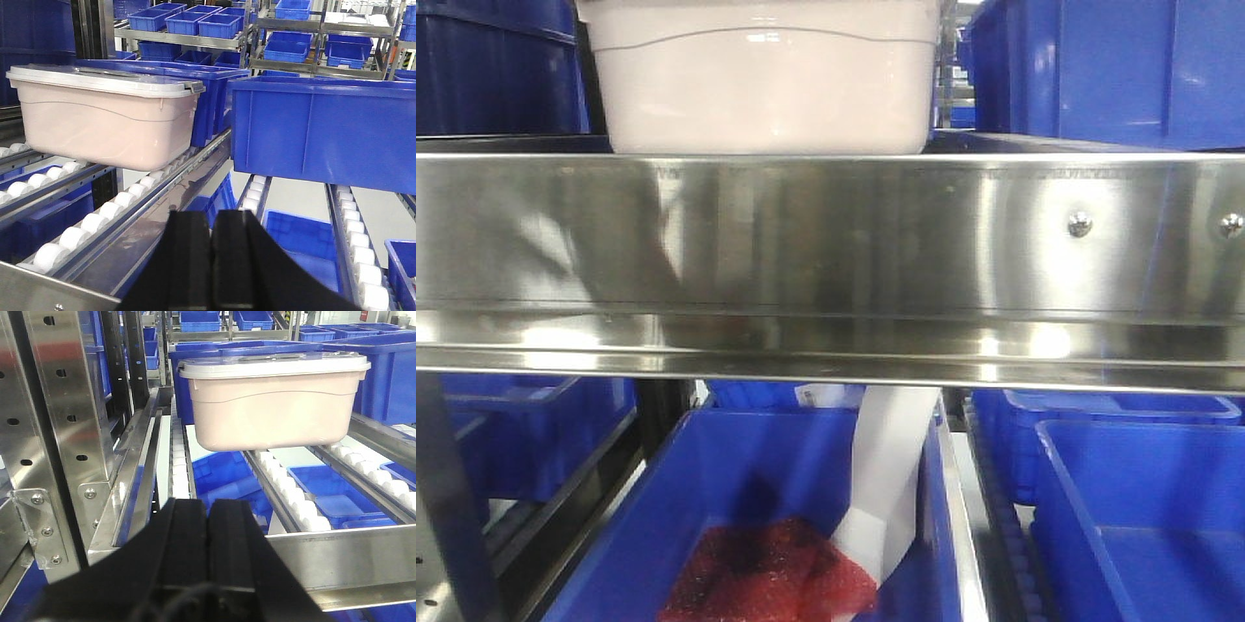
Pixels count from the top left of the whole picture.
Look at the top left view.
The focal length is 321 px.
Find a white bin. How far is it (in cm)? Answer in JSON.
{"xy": [105, 116], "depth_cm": 50.6}
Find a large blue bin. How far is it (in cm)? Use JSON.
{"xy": [321, 129], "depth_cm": 54.3}
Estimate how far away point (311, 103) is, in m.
0.525
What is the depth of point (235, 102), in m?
0.568
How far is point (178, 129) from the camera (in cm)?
54.9
